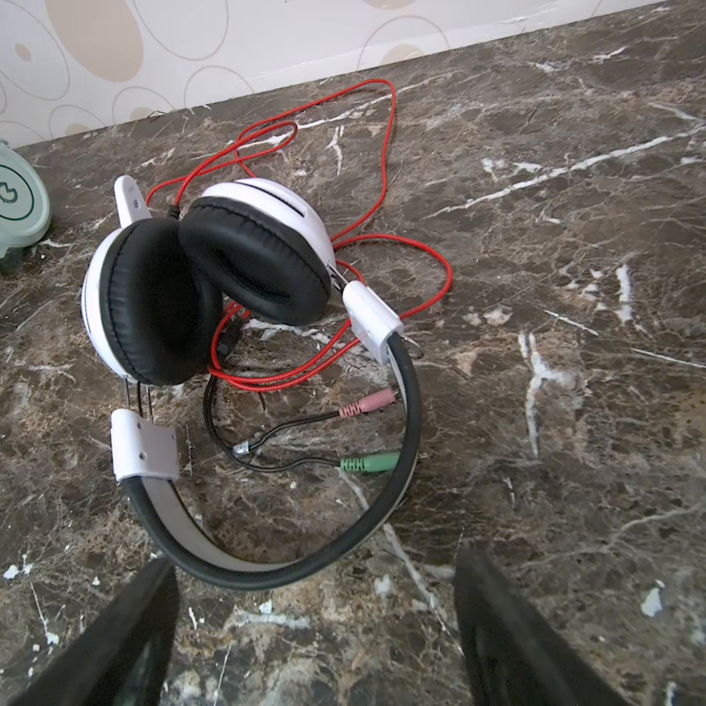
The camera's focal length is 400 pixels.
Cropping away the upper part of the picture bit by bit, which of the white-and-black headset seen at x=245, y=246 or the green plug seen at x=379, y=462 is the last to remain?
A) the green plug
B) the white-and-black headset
A
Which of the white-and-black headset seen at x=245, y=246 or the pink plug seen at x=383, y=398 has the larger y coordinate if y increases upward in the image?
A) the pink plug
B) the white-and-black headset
B
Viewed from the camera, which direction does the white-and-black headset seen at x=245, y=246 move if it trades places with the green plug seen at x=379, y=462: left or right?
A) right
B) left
A
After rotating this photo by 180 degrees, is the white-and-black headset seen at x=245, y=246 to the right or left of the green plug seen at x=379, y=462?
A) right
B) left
A
